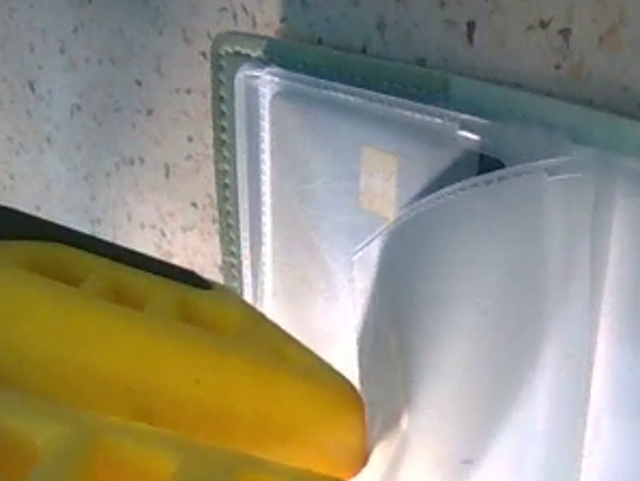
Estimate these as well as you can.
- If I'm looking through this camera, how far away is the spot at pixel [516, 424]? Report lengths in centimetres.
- 12.6 cm from the camera.
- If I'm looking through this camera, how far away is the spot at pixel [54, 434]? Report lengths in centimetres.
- 9.6 cm from the camera.
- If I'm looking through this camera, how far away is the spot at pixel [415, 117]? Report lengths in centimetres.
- 13.4 cm from the camera.
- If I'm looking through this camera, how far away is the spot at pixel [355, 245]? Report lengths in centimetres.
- 15.1 cm from the camera.
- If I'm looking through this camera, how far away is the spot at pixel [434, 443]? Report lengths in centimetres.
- 13.6 cm from the camera.
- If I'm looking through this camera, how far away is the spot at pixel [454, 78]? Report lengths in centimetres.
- 13.4 cm from the camera.
